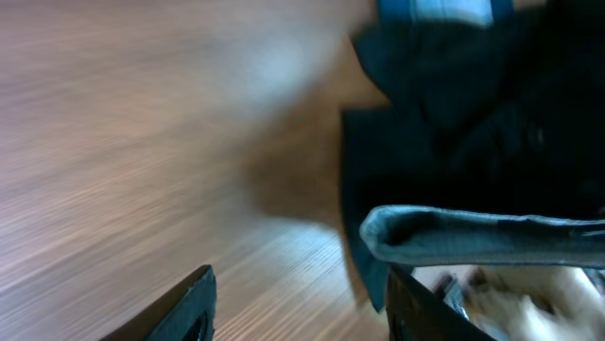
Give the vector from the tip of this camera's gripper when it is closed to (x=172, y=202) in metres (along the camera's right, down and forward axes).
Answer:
(-0.109, -0.008, 0.161)

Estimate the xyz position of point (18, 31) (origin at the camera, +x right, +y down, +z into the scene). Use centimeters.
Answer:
(-18.1, -8.9, 19.3)

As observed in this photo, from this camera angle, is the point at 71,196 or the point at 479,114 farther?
the point at 479,114

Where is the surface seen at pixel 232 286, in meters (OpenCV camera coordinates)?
(-0.068, 0.111, 0.294)

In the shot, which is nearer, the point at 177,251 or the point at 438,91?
the point at 177,251

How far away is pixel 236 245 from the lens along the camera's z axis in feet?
0.968

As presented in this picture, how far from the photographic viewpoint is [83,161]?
0.218 meters

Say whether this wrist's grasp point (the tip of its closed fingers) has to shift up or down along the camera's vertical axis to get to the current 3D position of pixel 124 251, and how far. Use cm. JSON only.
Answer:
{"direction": "down", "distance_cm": 2.9}

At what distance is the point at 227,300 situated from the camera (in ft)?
0.959

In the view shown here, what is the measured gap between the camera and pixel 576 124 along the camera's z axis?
31.1 cm

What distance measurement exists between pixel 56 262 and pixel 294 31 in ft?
0.941

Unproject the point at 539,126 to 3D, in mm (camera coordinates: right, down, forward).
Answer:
(262, -50, 336)

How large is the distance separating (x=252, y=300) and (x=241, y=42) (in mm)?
252

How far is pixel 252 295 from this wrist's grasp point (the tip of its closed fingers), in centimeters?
23.7

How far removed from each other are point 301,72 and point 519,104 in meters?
0.254

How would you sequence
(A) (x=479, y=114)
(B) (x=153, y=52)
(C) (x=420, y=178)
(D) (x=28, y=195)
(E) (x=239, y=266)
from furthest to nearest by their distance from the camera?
1. (C) (x=420, y=178)
2. (A) (x=479, y=114)
3. (E) (x=239, y=266)
4. (B) (x=153, y=52)
5. (D) (x=28, y=195)

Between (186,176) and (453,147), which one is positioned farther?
(453,147)

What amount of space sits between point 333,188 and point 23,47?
293mm

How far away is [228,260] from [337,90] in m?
0.222

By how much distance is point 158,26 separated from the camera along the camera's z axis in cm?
24.1

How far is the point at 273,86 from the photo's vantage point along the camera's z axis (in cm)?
30.9

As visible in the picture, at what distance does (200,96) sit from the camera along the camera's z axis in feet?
0.871

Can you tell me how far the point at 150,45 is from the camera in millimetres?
239

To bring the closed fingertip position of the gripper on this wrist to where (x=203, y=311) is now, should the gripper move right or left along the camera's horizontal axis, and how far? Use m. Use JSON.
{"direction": "left", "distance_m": 0.026}

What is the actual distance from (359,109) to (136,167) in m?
0.260

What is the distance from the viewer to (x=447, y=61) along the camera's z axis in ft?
1.312

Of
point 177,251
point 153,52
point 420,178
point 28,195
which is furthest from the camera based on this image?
point 420,178
